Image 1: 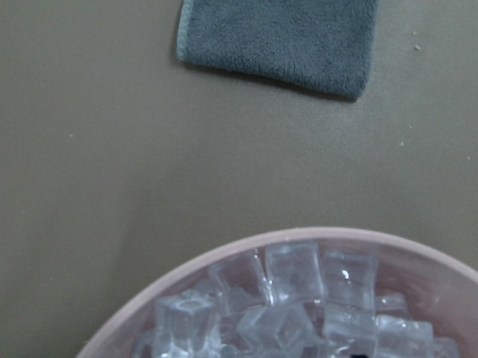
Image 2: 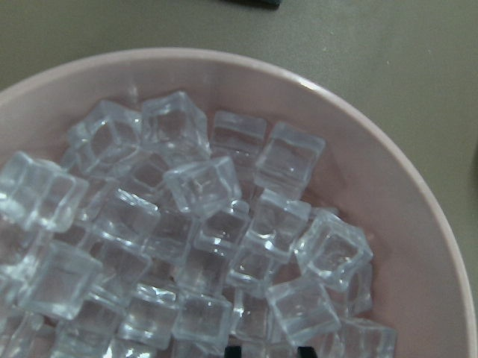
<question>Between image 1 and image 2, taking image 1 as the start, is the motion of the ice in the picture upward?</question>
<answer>yes</answer>
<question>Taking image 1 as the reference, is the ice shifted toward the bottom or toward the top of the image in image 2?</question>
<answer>toward the top</answer>
